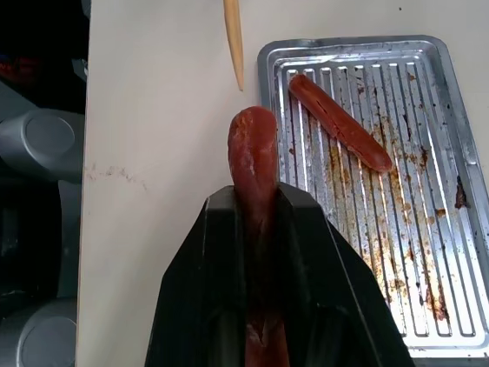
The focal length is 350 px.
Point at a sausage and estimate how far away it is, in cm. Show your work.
Position in the image: (335, 120)
Edge pixels: (291, 80), (389, 170)
Size in pixels = sqrt((389 - 291)**2 + (170 - 80)**2) = 133 px
Physical size ~ 9.1 cm
Distance from the camera = focal length * physical size / size in pixels = 350 * 9.1 / 133 = 23.9 cm
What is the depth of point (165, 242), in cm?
24.5
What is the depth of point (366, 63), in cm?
25.7
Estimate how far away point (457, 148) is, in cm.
22.9
